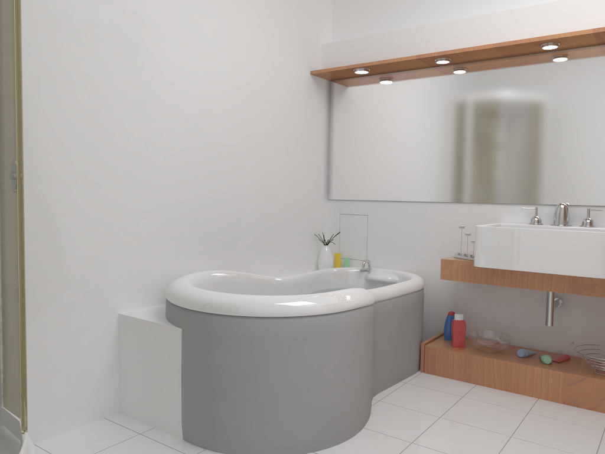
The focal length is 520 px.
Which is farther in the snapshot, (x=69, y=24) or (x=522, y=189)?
(x=522, y=189)

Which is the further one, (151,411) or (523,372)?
(523,372)

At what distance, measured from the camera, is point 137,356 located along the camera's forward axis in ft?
8.04

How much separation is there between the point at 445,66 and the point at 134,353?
101 inches

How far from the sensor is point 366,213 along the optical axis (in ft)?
12.5

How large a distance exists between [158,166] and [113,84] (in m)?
0.45

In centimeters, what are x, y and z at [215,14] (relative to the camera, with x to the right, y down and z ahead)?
(-49, -119, 295)

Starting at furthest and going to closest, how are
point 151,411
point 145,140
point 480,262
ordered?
point 480,262 > point 145,140 > point 151,411

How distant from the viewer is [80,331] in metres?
2.37

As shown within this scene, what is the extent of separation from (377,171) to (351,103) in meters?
0.54

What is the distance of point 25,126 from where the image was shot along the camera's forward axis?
2.13 meters

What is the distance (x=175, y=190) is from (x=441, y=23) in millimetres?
1945

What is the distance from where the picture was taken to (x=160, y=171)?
8.82 ft

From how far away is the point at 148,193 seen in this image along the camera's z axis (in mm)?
2633

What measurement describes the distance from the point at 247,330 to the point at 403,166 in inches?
76.3

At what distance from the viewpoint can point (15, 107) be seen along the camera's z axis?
1693 millimetres

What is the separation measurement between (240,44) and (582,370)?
8.67 feet

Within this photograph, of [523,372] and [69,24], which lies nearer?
[69,24]

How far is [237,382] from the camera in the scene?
6.99ft

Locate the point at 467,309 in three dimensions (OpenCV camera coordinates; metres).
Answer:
(1.07, 0.53, 3.40)

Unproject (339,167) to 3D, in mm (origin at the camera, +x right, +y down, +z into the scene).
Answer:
(275, -443, 3906)

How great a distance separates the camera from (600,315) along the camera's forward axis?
116 inches

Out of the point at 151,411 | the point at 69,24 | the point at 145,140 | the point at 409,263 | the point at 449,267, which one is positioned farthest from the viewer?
the point at 409,263
